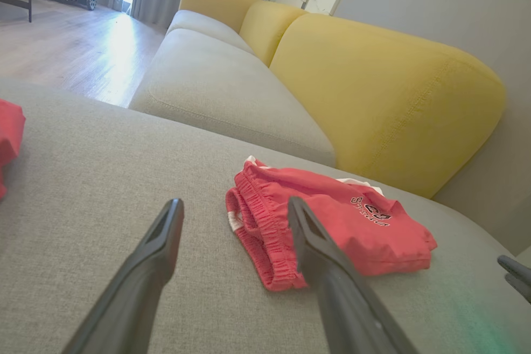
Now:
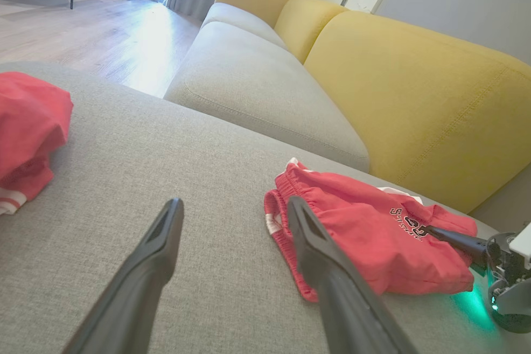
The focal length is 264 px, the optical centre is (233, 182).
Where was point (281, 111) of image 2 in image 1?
[247, 113]
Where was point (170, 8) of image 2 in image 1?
[135, 17]
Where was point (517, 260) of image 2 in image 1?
moved
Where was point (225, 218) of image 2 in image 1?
[188, 219]
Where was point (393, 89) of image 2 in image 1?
[352, 85]
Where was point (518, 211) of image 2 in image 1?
[475, 192]
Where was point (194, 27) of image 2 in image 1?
[159, 35]
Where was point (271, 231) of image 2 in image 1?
[234, 228]
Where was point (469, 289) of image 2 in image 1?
[426, 266]
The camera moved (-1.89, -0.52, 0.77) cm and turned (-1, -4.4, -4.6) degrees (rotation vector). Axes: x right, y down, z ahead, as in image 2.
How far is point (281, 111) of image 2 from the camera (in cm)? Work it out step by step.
Same point in image 1: (247, 113)
Lens distortion: small
Corrected for the turn = (247, 113) rotated by (1, 4.4, 4.6) degrees = (273, 110)
Shift in x = 273 − 281 = -8 px, too small to triangulate
Estimated depth ≈ 64.4 cm
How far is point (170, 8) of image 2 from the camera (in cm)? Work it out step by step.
Same point in image 1: (135, 17)
Lens distortion: small
Corrected for the turn = (135, 17) rotated by (1, 4.4, 4.6) degrees = (170, 8)
Shift in x = 170 − 170 = 0 px, too small to triangulate
Estimated depth ≈ 315.8 cm
